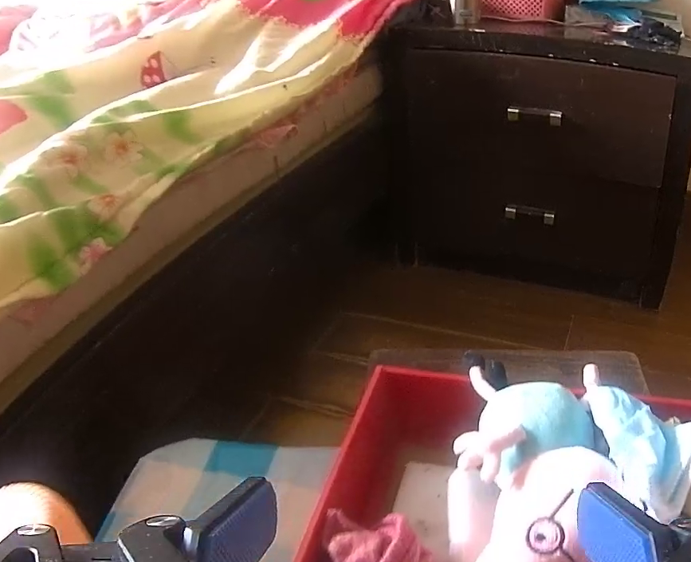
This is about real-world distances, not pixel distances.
How much is the distance from the point at column 40, row 30 to the point at column 436, row 366? Reply in plain English.
=> The point at column 40, row 30 and the point at column 436, row 366 are 125.5cm apart.
Is the point at column 433, row 307 at less than 160cm from the camera? True or false?
=> true
Please report the distance between the lens and the point at column 187, row 45. Reply in plain English.
=> Seen from the camera, the point at column 187, row 45 lies at a depth of 86.7cm.
Is the camera closer to the point at column 606, row 95 than to the point at column 436, row 366? True or false?
=> false
Say the depth of the point at column 40, row 30. Reply in plain English.
=> Seen from the camera, the point at column 40, row 30 lies at a depth of 120.2cm.
